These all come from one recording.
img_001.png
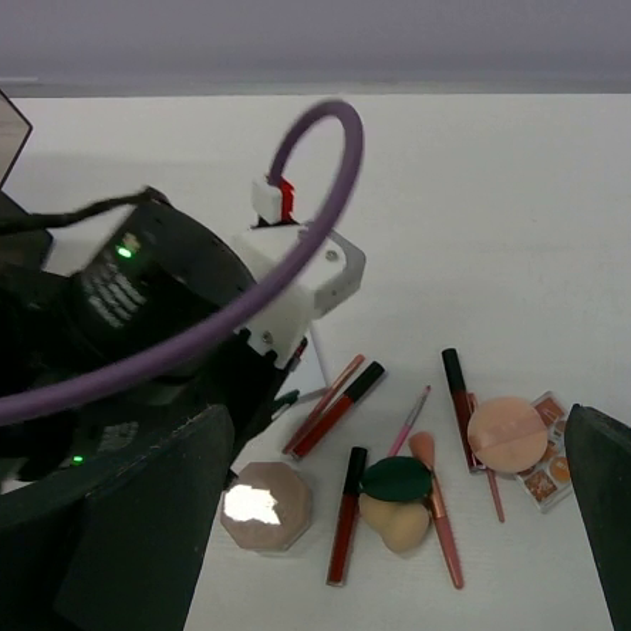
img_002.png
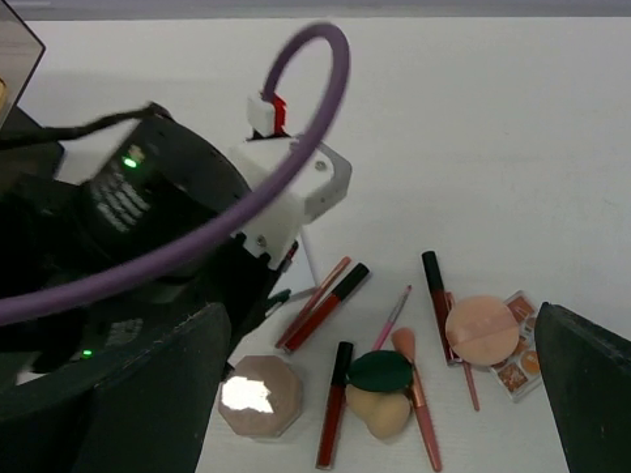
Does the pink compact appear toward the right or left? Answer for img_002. right
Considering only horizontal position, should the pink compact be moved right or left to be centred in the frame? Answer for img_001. left
